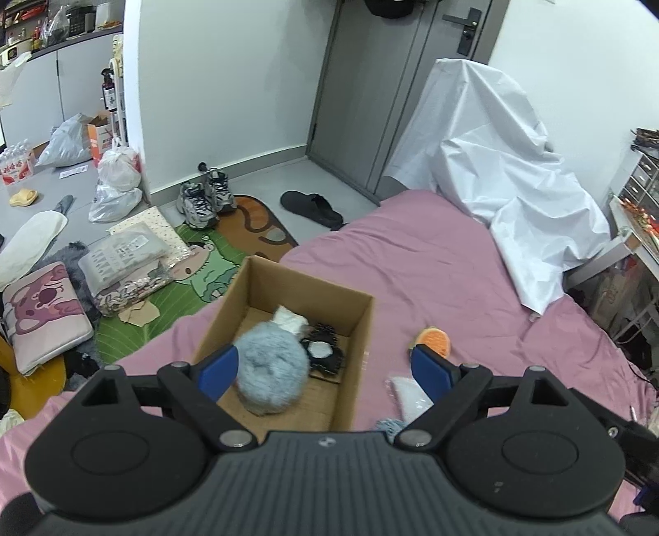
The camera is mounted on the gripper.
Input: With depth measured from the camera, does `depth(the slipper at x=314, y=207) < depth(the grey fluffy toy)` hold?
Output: no
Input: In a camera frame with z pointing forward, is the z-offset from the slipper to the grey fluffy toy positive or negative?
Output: negative
